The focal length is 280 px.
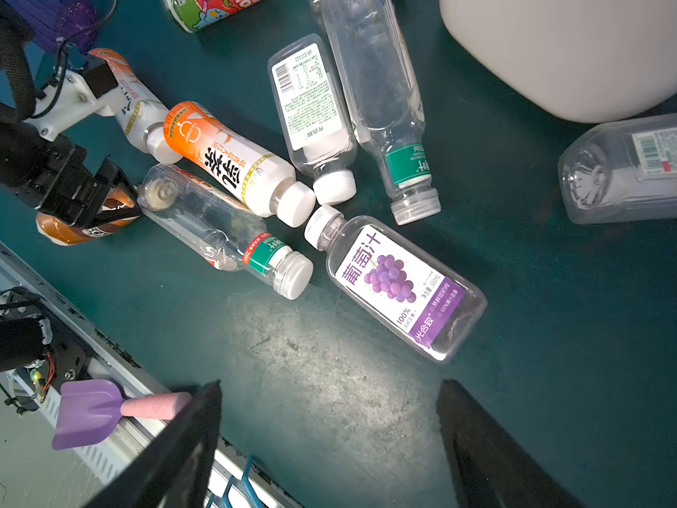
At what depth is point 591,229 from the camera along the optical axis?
23.8 cm

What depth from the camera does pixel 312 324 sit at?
0.299 m

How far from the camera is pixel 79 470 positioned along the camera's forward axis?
376 millimetres

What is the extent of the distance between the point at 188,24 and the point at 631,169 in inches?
17.84

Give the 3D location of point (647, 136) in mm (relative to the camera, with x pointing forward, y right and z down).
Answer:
(177, 187, -67)

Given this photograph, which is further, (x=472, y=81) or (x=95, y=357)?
(x=95, y=357)

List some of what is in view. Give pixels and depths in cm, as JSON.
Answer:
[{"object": "grape bottle", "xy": [400, 286], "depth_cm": 23.8}]

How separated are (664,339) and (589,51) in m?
0.199

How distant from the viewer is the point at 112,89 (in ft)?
0.889

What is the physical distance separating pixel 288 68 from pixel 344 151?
0.101 meters

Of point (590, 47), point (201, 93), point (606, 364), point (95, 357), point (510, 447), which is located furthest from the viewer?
point (95, 357)

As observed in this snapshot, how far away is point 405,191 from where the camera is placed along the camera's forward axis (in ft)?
0.790

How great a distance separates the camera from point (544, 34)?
0.619 ft

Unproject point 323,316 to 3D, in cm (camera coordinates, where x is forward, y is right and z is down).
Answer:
(29.6, -1.6, 5.8)

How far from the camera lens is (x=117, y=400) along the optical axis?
1.187 ft

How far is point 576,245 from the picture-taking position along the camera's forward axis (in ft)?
0.788

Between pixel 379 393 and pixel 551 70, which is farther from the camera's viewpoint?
pixel 379 393

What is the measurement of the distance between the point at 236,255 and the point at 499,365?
24.8 centimetres
